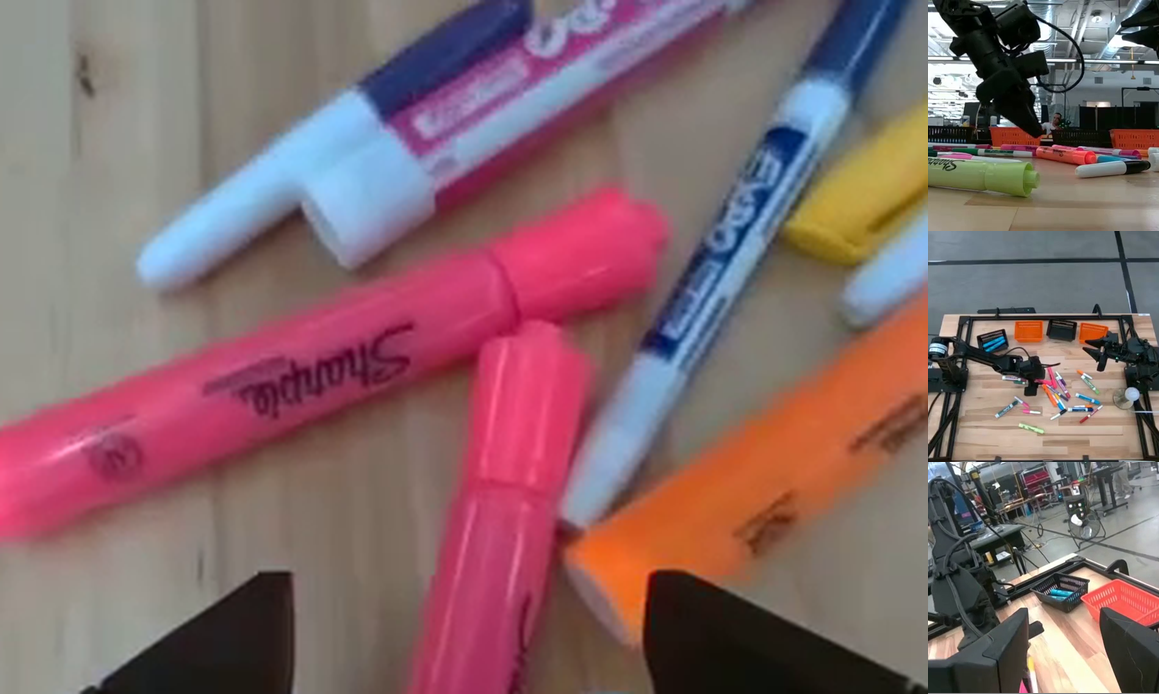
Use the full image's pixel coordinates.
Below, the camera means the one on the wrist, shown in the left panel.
Q: Q: in the gripper's frame, how should the end effector translate to align with the orange marker at <893, 371>?
Options: 6 cm left; 2 cm up | 6 cm right; 2 cm up | 6 cm left; 2 cm down | 6 cm right; 2 cm down
A: 6 cm right; 2 cm up
Q: Question for the scene: gripper goes 1 cm ahead in its facing direction — is the orange marker at <893, 371> still beyond it?
Options: Yes | No
A: Yes
Q: Suppose you drive the end effector forward by 4.4 cm. Would you still come up short of the upright pink marker at <472, 644>?
Options: Yes | No
A: No
